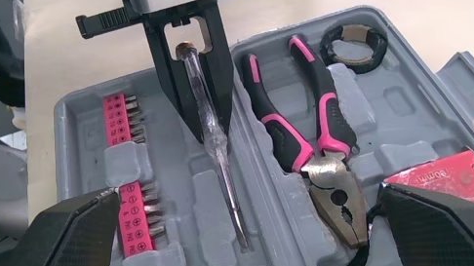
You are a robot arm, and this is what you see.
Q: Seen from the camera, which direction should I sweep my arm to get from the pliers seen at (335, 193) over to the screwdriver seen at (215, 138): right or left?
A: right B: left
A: B: left
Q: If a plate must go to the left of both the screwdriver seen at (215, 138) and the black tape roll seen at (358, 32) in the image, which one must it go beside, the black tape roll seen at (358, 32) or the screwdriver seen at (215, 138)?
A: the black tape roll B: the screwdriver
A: B: the screwdriver
